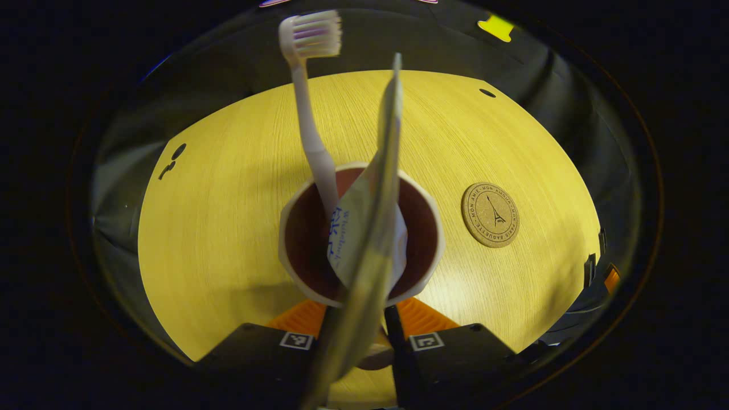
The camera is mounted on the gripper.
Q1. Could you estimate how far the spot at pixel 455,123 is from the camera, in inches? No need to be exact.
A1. It's 10 inches away.

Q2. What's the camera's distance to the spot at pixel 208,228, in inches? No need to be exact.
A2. The camera is 7 inches from the spot at pixel 208,228.

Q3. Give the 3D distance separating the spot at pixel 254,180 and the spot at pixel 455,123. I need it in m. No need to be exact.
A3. About 0.33 meters.

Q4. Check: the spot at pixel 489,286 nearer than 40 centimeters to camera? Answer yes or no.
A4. yes

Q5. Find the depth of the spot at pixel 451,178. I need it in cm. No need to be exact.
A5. Looks like 21 centimeters.

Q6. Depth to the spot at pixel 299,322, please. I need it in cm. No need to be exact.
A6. Maybe 8 centimeters.

